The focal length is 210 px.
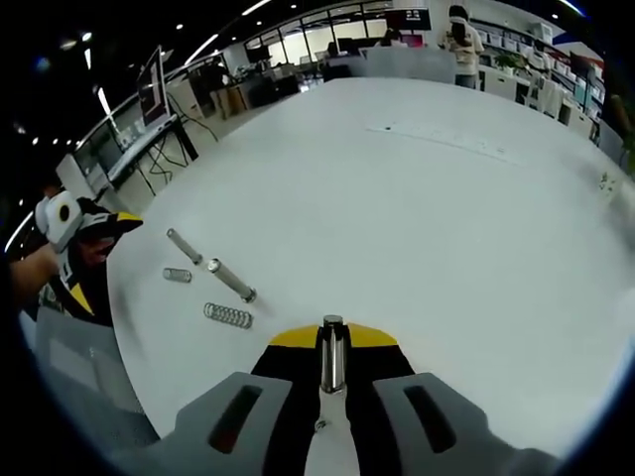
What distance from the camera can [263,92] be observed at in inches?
160.06

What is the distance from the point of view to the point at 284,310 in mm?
170

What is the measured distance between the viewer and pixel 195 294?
200 millimetres

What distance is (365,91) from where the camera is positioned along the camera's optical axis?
581 millimetres

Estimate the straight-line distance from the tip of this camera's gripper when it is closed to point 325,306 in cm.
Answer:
4.0

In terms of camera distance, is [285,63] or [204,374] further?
[285,63]

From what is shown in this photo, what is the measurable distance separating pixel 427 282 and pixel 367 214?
9.6cm

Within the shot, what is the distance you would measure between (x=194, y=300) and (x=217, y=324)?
0.049 m

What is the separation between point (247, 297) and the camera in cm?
18.1

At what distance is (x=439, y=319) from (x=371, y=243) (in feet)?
0.310

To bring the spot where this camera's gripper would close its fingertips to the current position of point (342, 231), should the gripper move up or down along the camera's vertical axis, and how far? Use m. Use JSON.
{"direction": "up", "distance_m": 0.065}

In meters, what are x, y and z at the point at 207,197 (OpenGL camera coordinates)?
(-0.210, 0.066, -0.329)

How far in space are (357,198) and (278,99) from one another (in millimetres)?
5365

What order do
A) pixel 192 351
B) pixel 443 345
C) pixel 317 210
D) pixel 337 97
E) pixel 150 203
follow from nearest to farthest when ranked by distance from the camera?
pixel 443 345 < pixel 192 351 < pixel 317 210 < pixel 150 203 < pixel 337 97

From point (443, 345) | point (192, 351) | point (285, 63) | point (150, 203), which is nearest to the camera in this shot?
point (443, 345)

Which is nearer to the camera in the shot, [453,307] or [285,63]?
[453,307]

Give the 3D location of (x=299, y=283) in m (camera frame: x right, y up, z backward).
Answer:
(-0.024, -0.044, -0.185)

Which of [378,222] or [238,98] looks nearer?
[378,222]

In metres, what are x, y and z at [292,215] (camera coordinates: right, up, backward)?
(-0.039, 0.022, -0.245)

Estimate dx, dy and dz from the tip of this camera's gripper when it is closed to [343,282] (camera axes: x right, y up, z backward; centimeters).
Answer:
(1.1, 2.1, -5.1)

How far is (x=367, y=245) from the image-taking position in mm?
196

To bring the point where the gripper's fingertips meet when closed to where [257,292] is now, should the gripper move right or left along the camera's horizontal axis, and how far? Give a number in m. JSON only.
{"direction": "left", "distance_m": 0.069}

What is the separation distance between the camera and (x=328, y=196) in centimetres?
25.3

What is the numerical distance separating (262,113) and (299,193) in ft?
1.852

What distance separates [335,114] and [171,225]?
1.443 feet

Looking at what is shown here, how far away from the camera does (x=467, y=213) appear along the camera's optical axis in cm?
19.1

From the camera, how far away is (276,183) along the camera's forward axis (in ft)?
0.984
